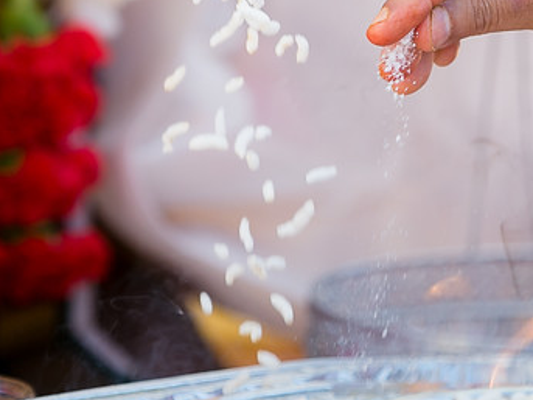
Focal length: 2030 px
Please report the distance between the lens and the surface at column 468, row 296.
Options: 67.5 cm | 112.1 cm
112.1 cm
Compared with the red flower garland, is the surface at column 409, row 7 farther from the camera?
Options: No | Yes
No
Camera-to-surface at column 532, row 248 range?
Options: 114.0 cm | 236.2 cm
114.0 cm
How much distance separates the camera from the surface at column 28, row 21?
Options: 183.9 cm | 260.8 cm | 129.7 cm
129.7 cm
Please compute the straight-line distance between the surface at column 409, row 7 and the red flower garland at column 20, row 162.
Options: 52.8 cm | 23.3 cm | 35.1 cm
52.8 cm
